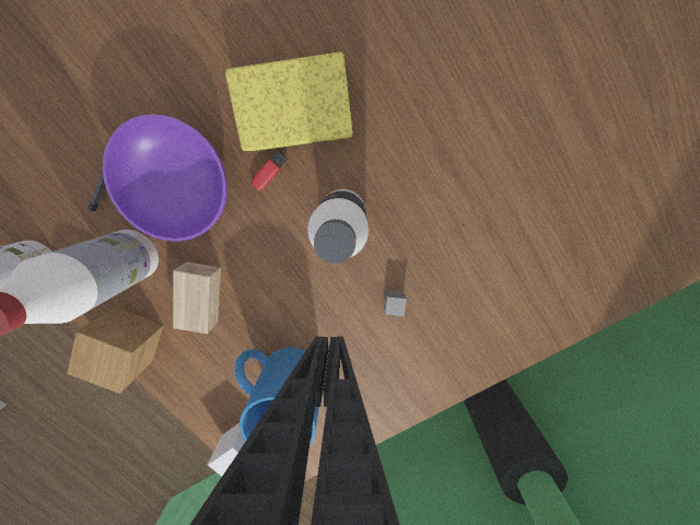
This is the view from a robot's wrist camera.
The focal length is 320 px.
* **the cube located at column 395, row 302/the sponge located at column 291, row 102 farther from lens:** cube
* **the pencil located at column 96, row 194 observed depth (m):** 0.341
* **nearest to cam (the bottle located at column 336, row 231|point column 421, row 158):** bottle located at column 336, row 231
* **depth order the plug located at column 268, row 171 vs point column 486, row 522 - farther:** point column 486, row 522
